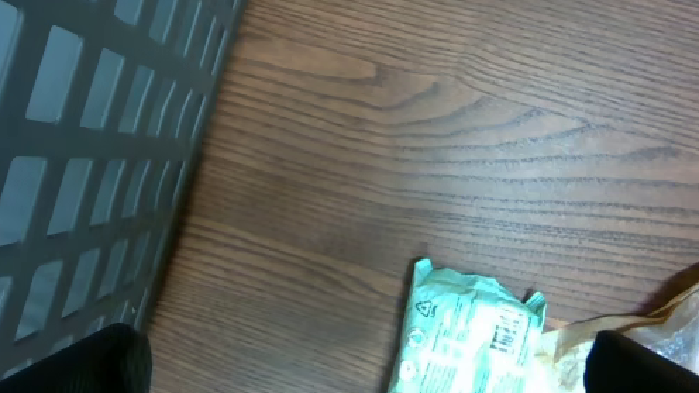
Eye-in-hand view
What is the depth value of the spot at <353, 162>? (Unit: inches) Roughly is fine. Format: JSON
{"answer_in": 11}
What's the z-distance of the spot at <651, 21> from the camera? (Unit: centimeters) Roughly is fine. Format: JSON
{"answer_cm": 26}
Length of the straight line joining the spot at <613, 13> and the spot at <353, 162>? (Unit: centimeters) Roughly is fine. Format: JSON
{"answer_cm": 18}
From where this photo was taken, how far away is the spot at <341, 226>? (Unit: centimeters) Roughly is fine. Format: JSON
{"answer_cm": 29}
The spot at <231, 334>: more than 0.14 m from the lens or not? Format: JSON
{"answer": true}
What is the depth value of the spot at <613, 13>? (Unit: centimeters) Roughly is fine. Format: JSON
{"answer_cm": 27}
